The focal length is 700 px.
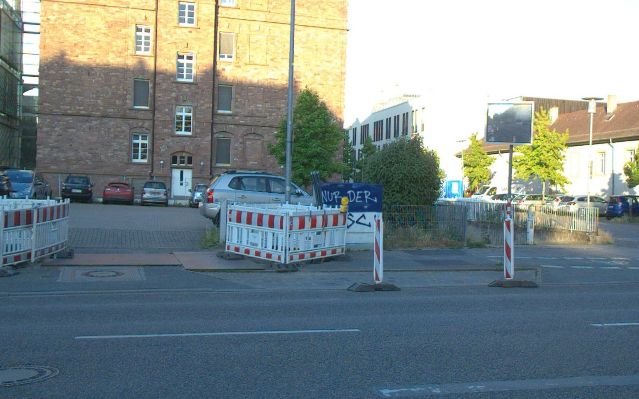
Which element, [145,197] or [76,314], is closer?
[76,314]

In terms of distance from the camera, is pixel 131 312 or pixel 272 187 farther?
pixel 272 187

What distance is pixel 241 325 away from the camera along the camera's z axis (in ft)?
25.7

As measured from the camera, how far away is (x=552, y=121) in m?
66.0

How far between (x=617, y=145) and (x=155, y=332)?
51873 millimetres

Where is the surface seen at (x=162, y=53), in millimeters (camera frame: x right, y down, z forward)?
(-11454, -10195, 51996)

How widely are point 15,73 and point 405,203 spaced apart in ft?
144

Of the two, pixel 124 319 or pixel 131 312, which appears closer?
pixel 124 319

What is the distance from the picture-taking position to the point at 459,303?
9.79m

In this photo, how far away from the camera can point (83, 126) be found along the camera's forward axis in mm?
51517

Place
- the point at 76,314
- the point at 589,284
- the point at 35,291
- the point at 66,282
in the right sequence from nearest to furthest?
the point at 76,314 < the point at 35,291 < the point at 66,282 < the point at 589,284

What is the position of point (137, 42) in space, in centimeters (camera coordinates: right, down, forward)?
(-1337, -1104, 5252)

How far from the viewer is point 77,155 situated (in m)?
51.5

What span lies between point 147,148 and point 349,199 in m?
40.0

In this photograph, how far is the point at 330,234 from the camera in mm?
15186

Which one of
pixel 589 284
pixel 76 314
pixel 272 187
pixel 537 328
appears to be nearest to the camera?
pixel 537 328

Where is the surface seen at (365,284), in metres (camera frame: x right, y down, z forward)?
(0.78, 1.35, 11.81)

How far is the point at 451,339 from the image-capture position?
716cm

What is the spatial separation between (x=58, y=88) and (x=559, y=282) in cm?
4577

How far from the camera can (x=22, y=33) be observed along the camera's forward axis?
54.9m

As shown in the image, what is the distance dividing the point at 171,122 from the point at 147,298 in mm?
43531

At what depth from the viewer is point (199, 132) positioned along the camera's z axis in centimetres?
5271

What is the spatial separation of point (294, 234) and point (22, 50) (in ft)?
157
